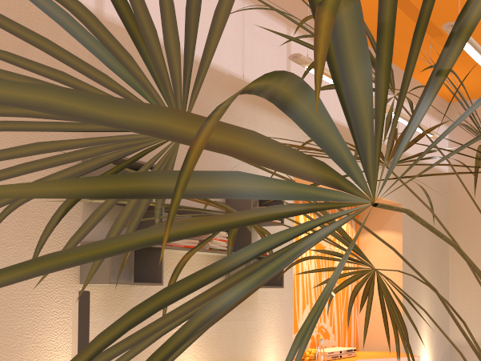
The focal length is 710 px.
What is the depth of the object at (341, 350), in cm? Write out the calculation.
Edge pixels: (324, 350), (355, 350)
Real size ≈ 34.7 cm
Size in the image = 355 − 324 = 31 px
Depth = focal length × real size / size in the image = 710 × 34.7 / 31 = 794.7 cm
